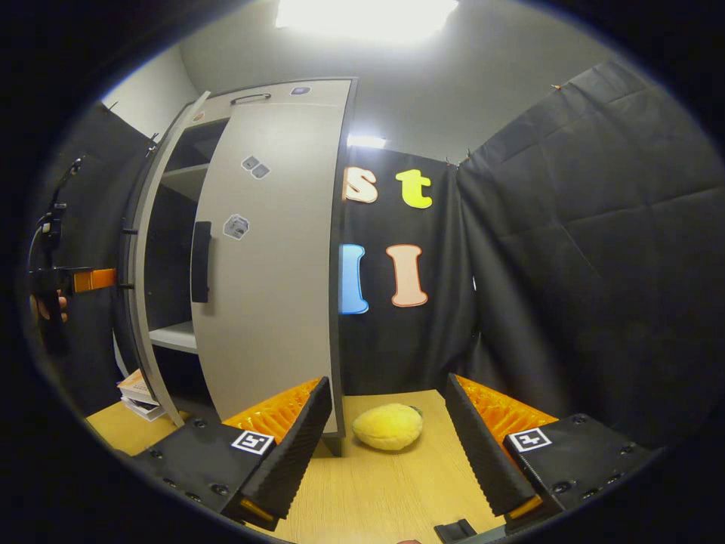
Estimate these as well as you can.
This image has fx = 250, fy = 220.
Question: In three-dimensional space, how far apart are the surface at (300, 160) and the soft yellow lemon-shaped toy @ (387, 428)? Use cm. A rough figure will do.
Answer: roughly 71cm

Question: In three-dimensional space, how far apart are the surface at (325, 451) and the surface at (552, 182)? Use cm. A rough figure will do.
Answer: roughly 113cm

Question: In three-dimensional space, how far apart are the surface at (436, 236) and the surface at (488, 340)? Use cm. A rough figure will do.
Answer: roughly 58cm

Question: In three-dimensional space, how far apart are the surface at (434, 405) and the surface at (482, 372)? Use cm. A rough figure will do.
Answer: roughly 30cm

Question: How far away from the viewer does the soft yellow lemon-shaped toy @ (387, 428) sit? Use cm. A rough figure will do.
Answer: Approximately 49cm.

Question: What's the distance from my viewpoint to the surface at (300, 160)? Use cm. A rough figure will do.
Answer: The surface at (300, 160) sits about 39cm away.

Question: Is the surface at (325, 451) out past 30cm from the camera?
Answer: Yes.

